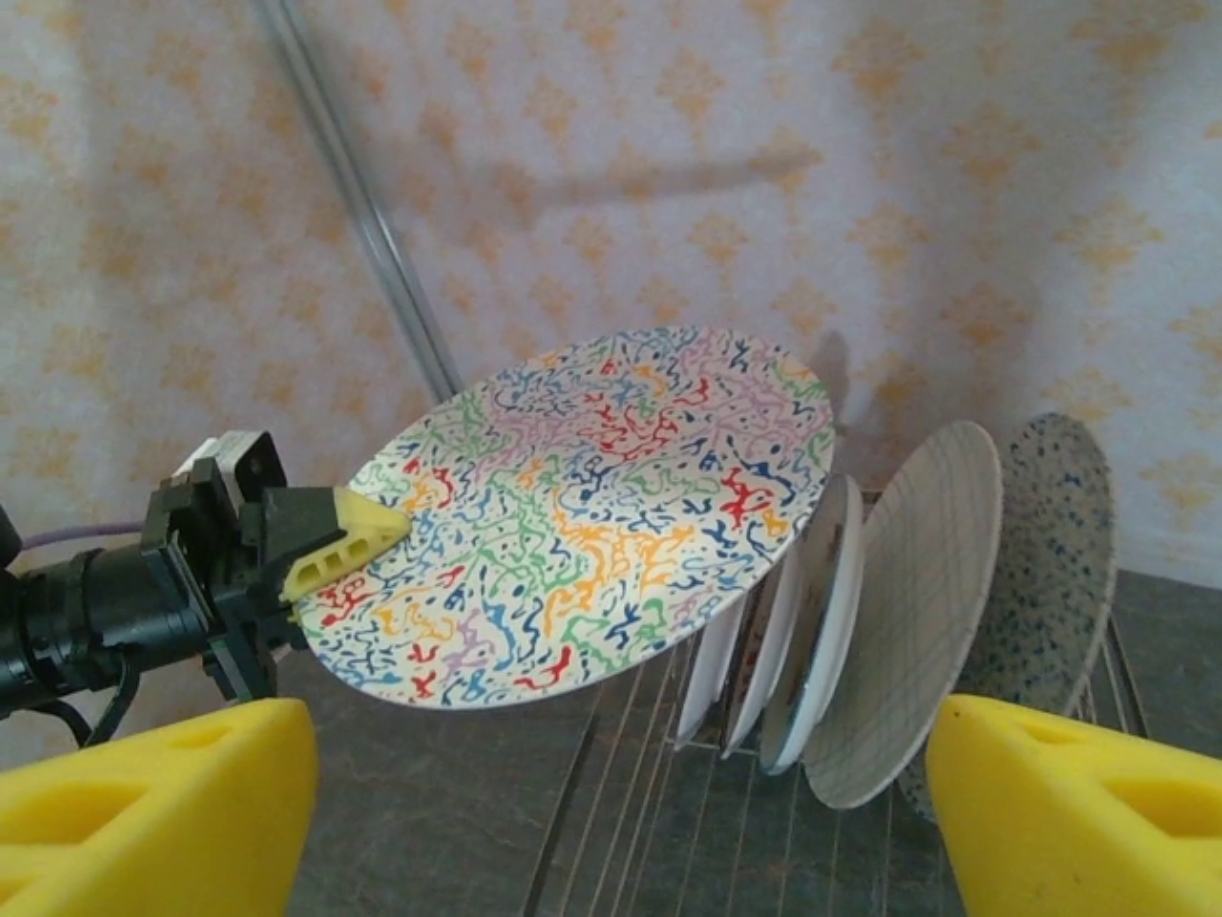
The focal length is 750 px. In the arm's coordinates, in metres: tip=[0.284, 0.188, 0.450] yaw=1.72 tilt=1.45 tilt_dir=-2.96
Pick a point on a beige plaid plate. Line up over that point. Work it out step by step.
Beige plaid plate: at (907, 612)
Where the gripper would land: below the image
Error right in the image ≈ 0.110 m
Error up in the image ≈ 0.268 m
Image right, in the arm's axes = (cos(yaw), sin(yaw)) = (cos(1.72), sin(1.72)) = (-0.149, 0.989)
Image up, in the arm's axes = (-sin(yaw), cos(yaw)) = (-0.989, -0.149)
Move = error right · image right + error up · image up = 0.110 · (-0.149, 0.989) + 0.268 · (-0.989, -0.149) = (-0.281, 0.069) m
Target = tip + move = (0.284, 0.188) + (-0.281, 0.069) = (0.003, 0.257) m
Length of the move = √((-0.281)² + 0.069²) = 0.289 m
Lined up before moving (within 0.02 m)? 0.289 ≥ 0.02, so no
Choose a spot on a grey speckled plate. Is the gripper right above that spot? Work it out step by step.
Grey speckled plate: at (1060, 554)
Where the gripper would land: below the image
Error right in the image ≈ 0.184 m
Error up in the image ≈ 0.241 m
Image right, in the arm's axes = (cos(yaw), sin(yaw)) = (cos(1.72), sin(1.72)) = (-0.149, 0.989)
Image up, in the arm's axes = (-sin(yaw), cos(yaw)) = (-0.989, -0.149)
Move = error right · image right + error up · image up = 0.184 · (-0.149, 0.989) + 0.241 · (-0.989, -0.149) = (-0.266, 0.146) m
Target = tip + move = (0.284, 0.188) + (-0.266, 0.146) = (0.018, 0.334) m
Length of the move = √((-0.266)² + 0.146²) = 0.303 m
Lined up (within 0.02 m)? 0.303 ≥ 0.02, so no
